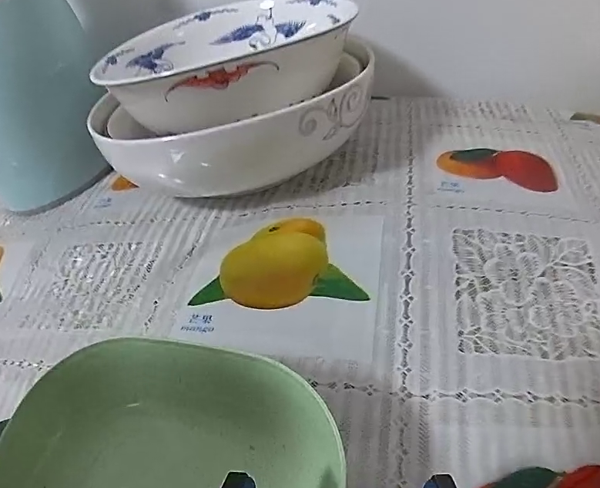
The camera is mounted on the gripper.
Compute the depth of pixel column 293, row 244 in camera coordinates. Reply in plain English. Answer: The depth of pixel column 293, row 244 is 252 mm.
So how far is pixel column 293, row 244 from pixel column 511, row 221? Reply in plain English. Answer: Pixel column 293, row 244 and pixel column 511, row 221 sit about 125 mm from each other.
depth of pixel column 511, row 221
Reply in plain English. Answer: From the lens, pixel column 511, row 221 is about 256 mm away.
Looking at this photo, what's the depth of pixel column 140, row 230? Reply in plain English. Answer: The z-distance from the camera to pixel column 140, row 230 is 300 mm.
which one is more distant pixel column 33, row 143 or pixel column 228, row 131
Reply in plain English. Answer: Checking pixel column 33, row 143 against pixel column 228, row 131, the farther from the camera turns out to be pixel column 33, row 143.
